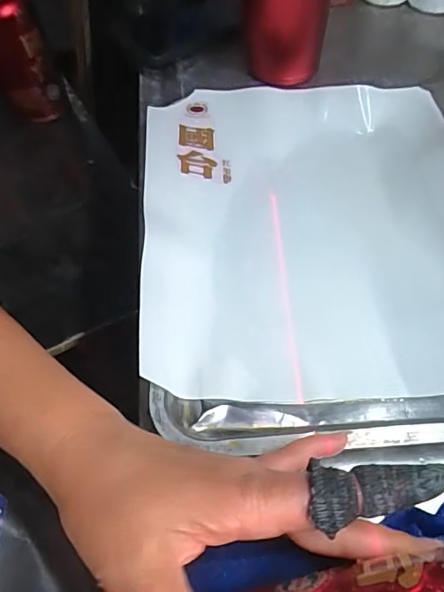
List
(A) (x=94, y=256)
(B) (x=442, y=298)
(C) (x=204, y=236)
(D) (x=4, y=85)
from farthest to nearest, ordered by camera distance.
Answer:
(D) (x=4, y=85), (A) (x=94, y=256), (C) (x=204, y=236), (B) (x=442, y=298)

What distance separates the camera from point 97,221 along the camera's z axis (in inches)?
26.51

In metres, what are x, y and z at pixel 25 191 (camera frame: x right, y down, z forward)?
(-0.285, -0.148, 0.769)

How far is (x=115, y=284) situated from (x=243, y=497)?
1.492 ft

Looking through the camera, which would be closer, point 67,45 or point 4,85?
point 4,85

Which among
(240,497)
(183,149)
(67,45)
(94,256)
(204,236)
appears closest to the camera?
(240,497)

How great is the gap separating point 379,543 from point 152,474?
10.2 cm

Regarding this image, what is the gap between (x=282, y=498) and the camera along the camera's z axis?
0.182 meters

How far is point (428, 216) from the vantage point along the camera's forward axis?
0.387 meters

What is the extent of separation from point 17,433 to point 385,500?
0.552 ft

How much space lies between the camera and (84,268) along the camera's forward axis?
2.080ft

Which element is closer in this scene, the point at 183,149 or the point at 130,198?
the point at 183,149

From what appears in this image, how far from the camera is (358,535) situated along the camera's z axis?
197 millimetres

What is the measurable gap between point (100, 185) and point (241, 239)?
15.15 inches

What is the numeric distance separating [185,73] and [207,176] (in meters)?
0.174

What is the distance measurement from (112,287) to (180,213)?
0.790 feet

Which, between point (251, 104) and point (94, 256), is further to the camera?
point (94, 256)

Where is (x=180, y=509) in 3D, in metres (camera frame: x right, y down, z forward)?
(-0.016, 0.083, 0.182)

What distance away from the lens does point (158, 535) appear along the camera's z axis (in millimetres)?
174

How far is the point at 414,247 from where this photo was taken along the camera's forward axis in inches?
14.81

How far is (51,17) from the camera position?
126.5 cm

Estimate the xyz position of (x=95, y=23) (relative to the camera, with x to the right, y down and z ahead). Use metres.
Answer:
(-0.262, -0.572, 1.148)

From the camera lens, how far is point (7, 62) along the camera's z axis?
74.9 centimetres
